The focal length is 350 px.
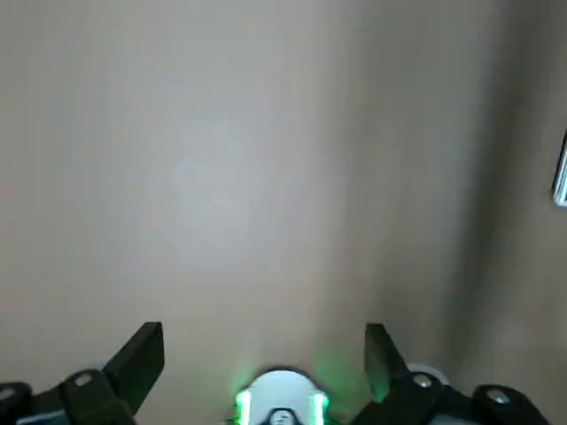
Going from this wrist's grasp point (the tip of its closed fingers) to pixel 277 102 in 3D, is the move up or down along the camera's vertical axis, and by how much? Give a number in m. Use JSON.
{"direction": "up", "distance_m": 0.238}

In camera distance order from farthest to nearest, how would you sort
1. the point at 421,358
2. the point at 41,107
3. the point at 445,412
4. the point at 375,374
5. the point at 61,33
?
the point at 421,358
the point at 41,107
the point at 61,33
the point at 375,374
the point at 445,412

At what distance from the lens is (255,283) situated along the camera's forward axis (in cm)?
65.8

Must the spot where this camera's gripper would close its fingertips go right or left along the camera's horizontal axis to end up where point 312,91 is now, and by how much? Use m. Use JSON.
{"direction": "right", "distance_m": 0.052}

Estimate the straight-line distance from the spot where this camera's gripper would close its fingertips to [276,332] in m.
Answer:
0.566

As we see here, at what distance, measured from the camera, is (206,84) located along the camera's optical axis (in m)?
0.549

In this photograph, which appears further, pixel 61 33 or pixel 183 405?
pixel 183 405

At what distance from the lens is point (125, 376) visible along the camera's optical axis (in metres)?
0.109

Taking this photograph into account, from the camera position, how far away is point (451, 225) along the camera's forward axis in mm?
619

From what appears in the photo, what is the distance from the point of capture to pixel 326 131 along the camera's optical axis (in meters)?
0.571

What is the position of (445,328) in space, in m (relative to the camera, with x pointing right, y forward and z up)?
(0.322, 0.686, -0.222)

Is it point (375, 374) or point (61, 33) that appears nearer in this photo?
point (375, 374)

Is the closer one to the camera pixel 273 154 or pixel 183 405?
pixel 273 154

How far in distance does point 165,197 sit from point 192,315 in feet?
0.799

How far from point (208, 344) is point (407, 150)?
1.759 ft

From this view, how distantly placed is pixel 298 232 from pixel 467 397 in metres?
0.530

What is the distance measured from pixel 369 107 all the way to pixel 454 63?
5.70 inches

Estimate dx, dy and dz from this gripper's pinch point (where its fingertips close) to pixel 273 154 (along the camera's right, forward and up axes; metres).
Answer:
(-0.012, 0.427, 0.157)

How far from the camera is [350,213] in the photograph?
61.4 centimetres

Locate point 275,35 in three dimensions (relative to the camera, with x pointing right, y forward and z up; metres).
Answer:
(-0.014, 0.527, 0.280)

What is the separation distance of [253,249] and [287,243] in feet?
0.207

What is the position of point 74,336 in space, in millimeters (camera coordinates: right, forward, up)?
(-431, 698, -244)

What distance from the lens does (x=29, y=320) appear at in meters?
0.689

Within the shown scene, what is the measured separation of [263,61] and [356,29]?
151mm

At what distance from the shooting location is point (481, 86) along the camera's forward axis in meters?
0.547

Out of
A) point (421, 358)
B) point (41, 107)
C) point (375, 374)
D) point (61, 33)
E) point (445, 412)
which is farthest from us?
point (421, 358)

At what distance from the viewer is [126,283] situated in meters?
0.661
